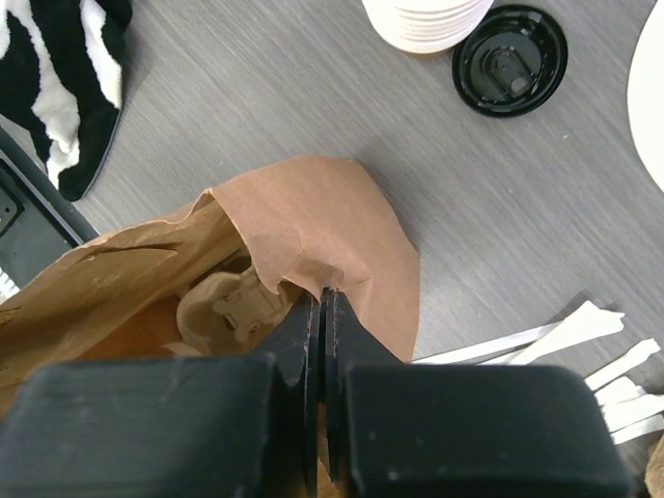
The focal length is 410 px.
farther from lens, the surface at (528, 92) or the surface at (139, 161): surface at (139, 161)
the surface at (165, 375)-the surface at (532, 171) closer to camera: surface at (165, 375)
range to the surface at (557, 279) (inches): 15.2
